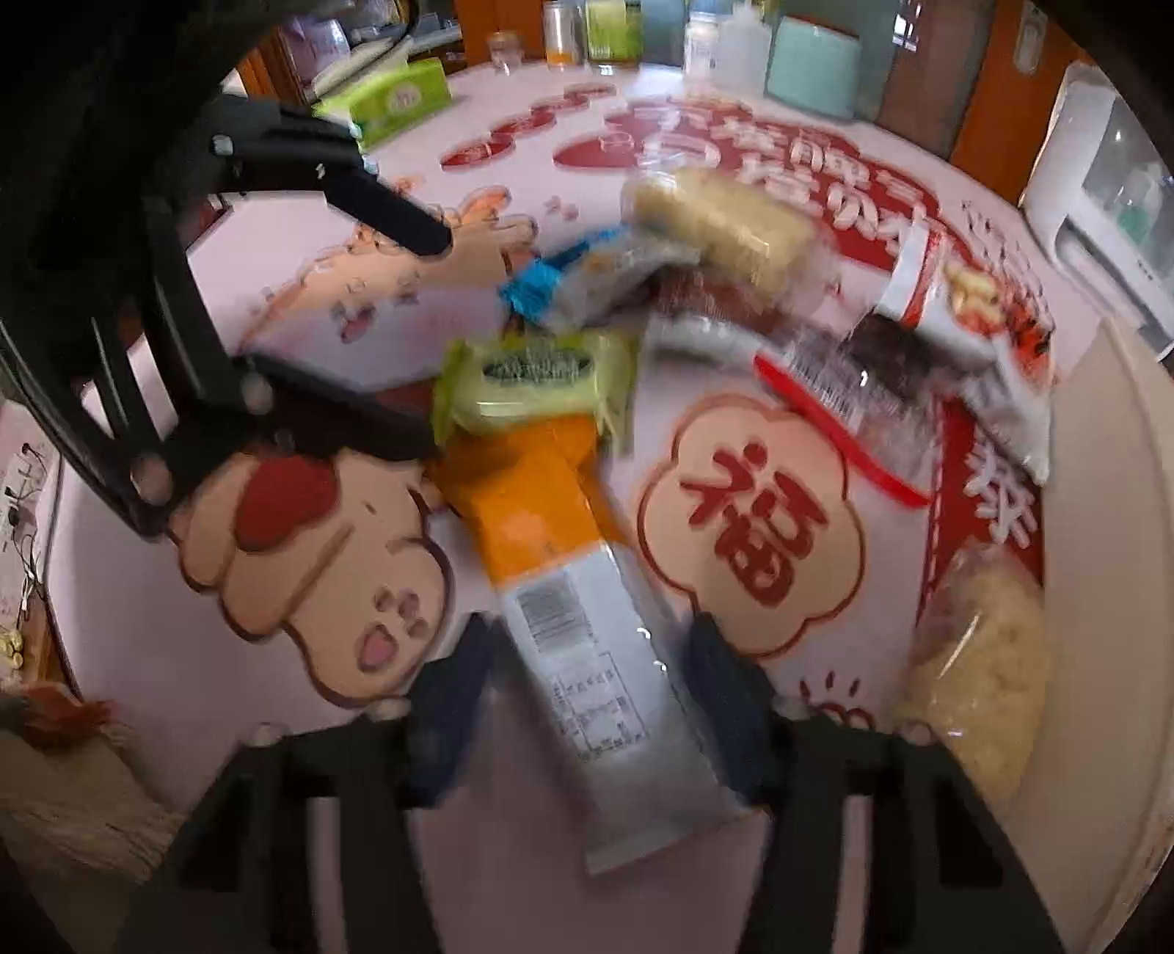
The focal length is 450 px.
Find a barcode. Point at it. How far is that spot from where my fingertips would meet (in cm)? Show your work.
Where the fingertips would meet: at (591, 629), depth ≈ 12.9 cm
Barcode: at (552, 610), depth ≈ 11.0 cm
Ahead = object depth − fingertip depth = 11.0 − 12.9 = -1.9 cm
Right of the fingertips ≈ -1.0 cm
Down from the fingertips ≈ -1.0 cm
Straight-line distance = √(ahead² + right² + down²) = √((-1.9)² + (-1.0)² + (-1.0)²) = 2.4 cm
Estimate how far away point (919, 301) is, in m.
0.130
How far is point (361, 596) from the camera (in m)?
0.132
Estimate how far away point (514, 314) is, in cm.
17.6
